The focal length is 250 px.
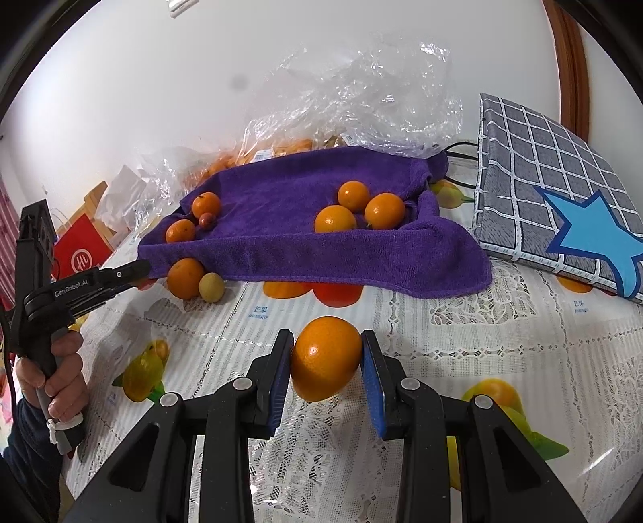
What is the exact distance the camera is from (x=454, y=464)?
80mm

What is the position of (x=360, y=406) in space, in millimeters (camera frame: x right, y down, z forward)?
(18, 70, 117)

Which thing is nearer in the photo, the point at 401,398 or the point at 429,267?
the point at 401,398

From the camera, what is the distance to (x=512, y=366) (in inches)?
4.12

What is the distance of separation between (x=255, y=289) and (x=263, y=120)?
388 mm

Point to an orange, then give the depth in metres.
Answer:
(326,358), 0.098 metres

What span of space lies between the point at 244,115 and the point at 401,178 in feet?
1.206

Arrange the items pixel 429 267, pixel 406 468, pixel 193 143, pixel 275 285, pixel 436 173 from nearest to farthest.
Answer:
pixel 406 468 < pixel 429 267 < pixel 275 285 < pixel 436 173 < pixel 193 143

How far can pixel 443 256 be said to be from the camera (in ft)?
0.468

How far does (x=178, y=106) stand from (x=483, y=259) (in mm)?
719

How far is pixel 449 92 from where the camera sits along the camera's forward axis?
0.702 ft

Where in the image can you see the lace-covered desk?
(462, 322)

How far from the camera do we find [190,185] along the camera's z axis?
1.373 feet

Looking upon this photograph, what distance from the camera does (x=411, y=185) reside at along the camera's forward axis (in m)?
0.210

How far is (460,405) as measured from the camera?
6.8 centimetres

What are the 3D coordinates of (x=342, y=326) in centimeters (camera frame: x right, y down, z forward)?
(0.7, 2.3, 10.9)

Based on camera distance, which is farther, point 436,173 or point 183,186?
point 183,186

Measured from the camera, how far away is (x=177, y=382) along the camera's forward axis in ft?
0.483

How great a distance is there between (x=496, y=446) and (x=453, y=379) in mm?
73
